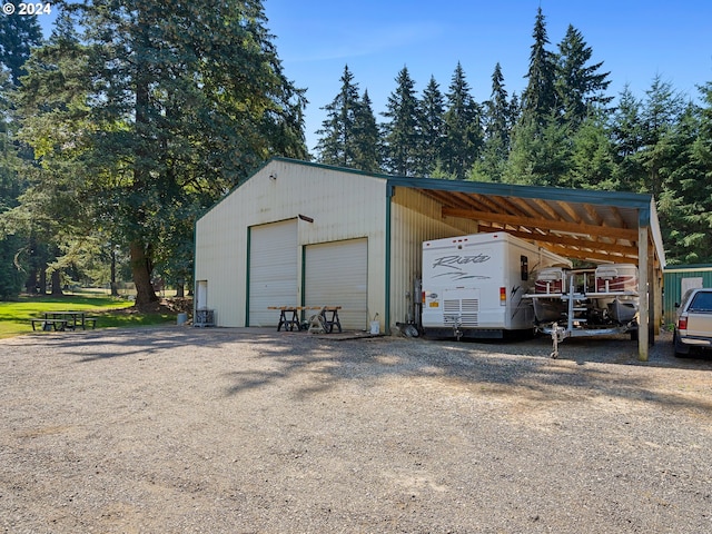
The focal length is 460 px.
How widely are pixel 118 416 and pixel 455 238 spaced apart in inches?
325

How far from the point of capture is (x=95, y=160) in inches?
818

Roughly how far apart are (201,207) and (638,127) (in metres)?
23.4

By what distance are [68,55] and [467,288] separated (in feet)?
76.9

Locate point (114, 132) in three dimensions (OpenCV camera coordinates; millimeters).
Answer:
(-11802, -6539, 22266)

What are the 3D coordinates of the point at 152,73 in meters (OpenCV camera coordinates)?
(-10.21, -9.71, 22.95)

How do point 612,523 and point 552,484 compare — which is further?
point 552,484

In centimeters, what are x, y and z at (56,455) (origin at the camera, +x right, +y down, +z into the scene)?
(-238, 150, 362)

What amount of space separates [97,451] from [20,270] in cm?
4144

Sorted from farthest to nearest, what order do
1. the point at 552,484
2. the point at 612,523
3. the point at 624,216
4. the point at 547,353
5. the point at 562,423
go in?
the point at 624,216
the point at 547,353
the point at 562,423
the point at 552,484
the point at 612,523

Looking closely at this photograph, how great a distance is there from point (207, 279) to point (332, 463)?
16.2 m

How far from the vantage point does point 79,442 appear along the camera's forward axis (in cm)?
391

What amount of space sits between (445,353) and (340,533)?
6450 mm

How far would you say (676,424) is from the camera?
433cm

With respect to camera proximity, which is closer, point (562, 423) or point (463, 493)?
point (463, 493)

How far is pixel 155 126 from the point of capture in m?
22.2

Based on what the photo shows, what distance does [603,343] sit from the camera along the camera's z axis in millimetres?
11656

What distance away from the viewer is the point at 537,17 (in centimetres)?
4184

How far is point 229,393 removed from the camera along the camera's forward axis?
5.56 meters

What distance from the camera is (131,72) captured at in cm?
2298

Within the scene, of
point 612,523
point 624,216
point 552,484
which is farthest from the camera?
point 624,216

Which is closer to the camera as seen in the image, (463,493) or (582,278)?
(463,493)

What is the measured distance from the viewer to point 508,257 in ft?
34.1
